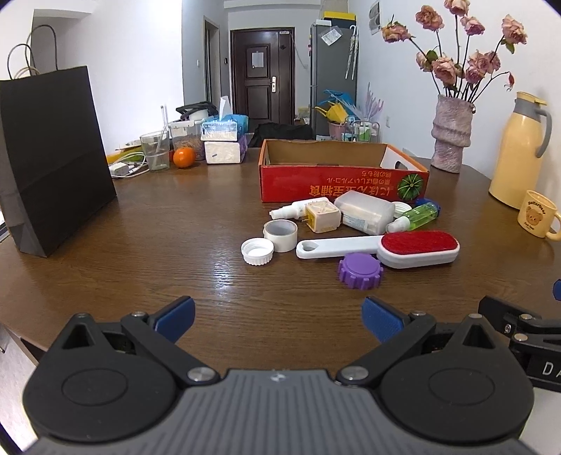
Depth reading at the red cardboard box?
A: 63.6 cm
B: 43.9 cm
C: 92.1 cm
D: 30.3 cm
B
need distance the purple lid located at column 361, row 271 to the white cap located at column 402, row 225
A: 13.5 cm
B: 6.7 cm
A
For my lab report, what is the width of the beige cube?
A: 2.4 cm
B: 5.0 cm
B
